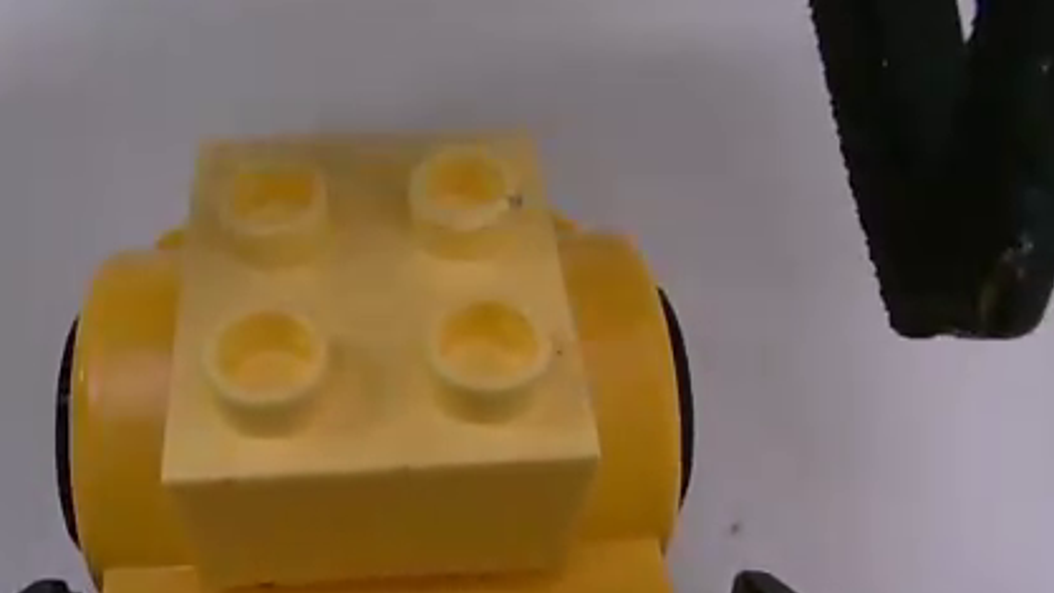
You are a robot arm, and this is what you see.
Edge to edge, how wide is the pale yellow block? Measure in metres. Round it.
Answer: 0.03 m
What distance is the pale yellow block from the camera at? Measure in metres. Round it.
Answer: 0.08 m
